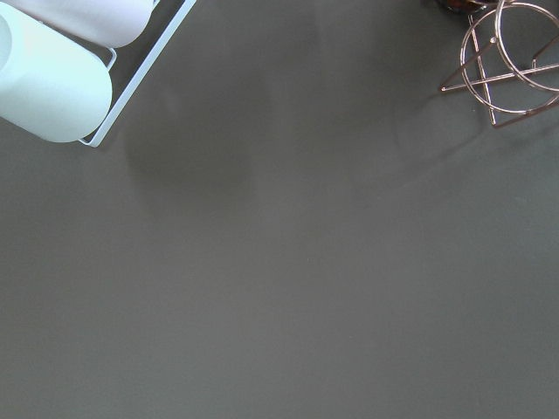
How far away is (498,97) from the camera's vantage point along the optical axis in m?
0.373

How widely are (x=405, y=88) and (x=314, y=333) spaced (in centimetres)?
24.3

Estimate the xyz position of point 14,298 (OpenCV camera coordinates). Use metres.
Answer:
(-0.259, 0.085, 0.395)

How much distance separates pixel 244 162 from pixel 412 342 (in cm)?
23.0

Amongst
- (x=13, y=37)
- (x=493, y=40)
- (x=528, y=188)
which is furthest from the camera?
(x=528, y=188)

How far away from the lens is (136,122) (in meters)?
0.388

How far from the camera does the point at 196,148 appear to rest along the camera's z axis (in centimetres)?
38.6

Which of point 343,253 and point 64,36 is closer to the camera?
point 64,36

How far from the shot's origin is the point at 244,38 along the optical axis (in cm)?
38.3

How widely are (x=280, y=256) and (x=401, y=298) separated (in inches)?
4.68

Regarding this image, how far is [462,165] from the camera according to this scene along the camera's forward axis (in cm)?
37.5

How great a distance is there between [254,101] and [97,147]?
0.157 m

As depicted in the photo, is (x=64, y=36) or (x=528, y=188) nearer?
(x=64, y=36)

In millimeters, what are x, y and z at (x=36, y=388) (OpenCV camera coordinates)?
(-238, 172, 395)

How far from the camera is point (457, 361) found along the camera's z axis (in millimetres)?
376

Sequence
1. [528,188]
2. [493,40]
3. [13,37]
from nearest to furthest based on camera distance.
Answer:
[13,37] → [493,40] → [528,188]

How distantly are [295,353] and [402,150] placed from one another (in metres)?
0.215

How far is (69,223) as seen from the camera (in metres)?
0.392

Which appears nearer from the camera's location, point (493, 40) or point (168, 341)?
point (493, 40)

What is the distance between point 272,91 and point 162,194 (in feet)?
0.469

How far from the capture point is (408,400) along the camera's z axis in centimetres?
37.8

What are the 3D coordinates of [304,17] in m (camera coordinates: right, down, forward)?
(0.023, -0.182, 0.380)

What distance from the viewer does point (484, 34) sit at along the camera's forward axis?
37.3 centimetres
